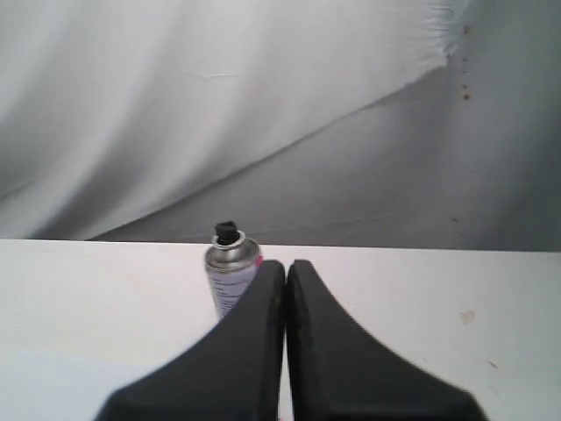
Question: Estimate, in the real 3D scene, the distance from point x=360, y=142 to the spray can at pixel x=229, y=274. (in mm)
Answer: 559 mm

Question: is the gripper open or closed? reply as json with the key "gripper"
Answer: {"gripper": "closed"}

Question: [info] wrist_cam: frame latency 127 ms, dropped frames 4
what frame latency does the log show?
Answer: the log shows a frame latency of 127 ms.

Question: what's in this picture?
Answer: a dark gripper reaches over a white surface toward a silver can with a black top, with a grey wall and a draped white sheet behind it.

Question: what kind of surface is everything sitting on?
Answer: it's a plain white, flat surface like a tabletop.

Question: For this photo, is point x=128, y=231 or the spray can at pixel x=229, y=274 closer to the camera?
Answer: the spray can at pixel x=229, y=274

